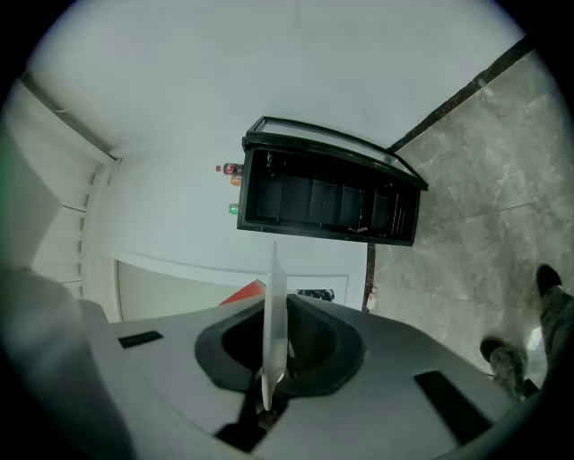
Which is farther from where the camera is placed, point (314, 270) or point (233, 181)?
point (314, 270)

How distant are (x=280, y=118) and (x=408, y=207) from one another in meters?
0.94

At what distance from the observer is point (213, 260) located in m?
0.82

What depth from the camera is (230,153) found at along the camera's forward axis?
805 millimetres

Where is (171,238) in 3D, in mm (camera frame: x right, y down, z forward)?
(-804, 71, 778)

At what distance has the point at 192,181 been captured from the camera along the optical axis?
2.591ft

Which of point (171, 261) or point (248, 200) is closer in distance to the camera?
point (248, 200)

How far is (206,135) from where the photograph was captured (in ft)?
2.38

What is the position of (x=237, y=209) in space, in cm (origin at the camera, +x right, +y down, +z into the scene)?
(-28.8, -10.8, 75.6)

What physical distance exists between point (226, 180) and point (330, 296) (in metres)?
1.09

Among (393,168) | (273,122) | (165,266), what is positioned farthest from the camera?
(165,266)

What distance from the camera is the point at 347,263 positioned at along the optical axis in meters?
0.95

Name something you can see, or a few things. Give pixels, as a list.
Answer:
- wedge (247, 292)

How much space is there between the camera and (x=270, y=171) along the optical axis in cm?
62.2

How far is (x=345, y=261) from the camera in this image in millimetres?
944

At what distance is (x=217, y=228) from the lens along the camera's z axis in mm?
824

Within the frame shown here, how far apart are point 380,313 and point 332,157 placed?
1138mm

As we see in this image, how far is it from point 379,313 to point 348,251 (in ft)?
1.87
